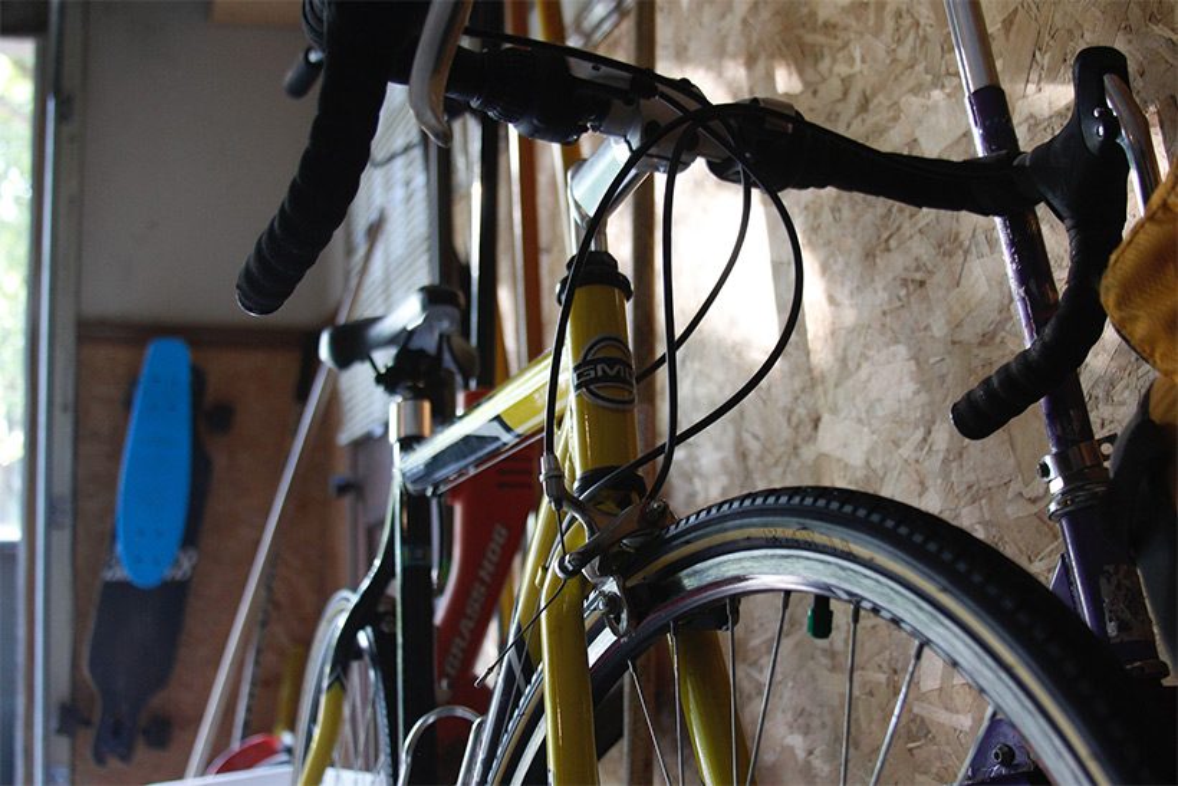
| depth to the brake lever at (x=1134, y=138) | 83.5 centimeters. |
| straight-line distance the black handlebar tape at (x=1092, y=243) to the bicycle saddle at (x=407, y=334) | 81.8 centimeters. |
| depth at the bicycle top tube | 129.2 centimeters. |
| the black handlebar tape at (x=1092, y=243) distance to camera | 86.9 centimeters. |
